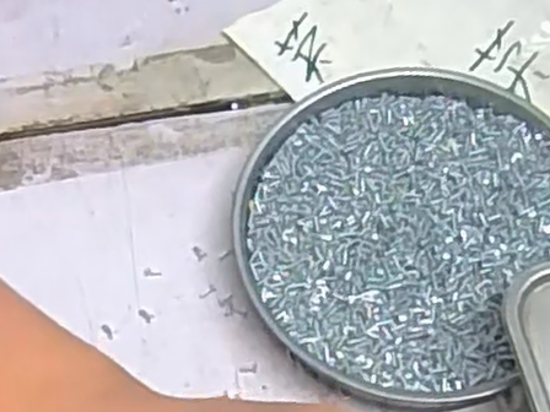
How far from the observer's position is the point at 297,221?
32.9 cm

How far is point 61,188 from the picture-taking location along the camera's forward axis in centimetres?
35.8

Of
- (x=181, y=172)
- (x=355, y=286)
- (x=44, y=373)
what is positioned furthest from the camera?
(x=181, y=172)

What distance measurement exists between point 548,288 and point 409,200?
0.075m

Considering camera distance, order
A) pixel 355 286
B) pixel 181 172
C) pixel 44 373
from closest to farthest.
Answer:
pixel 44 373 < pixel 355 286 < pixel 181 172

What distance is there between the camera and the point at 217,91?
1.218ft

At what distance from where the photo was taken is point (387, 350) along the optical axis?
0.306m

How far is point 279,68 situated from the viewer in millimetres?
375

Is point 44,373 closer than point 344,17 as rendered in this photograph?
Yes

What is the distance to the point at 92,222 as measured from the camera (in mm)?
350

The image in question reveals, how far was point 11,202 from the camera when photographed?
355 millimetres

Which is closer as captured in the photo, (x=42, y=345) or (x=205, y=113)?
(x=42, y=345)

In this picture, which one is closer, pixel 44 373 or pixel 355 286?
pixel 44 373

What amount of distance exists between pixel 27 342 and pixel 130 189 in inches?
5.19

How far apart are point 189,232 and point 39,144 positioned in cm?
7.9

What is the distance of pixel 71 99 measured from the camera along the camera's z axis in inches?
14.71

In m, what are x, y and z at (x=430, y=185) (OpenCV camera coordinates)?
(0.062, -0.008, 0.337)

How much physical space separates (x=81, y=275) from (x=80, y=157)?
5.5 cm

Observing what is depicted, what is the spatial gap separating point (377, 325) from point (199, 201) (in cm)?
9.1

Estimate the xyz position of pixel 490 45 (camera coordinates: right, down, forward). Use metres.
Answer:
(0.096, -0.071, 0.375)

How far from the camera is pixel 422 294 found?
0.317 metres

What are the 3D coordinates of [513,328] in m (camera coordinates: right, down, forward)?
(0.078, 0.040, 0.272)

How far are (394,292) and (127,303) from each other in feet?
0.339
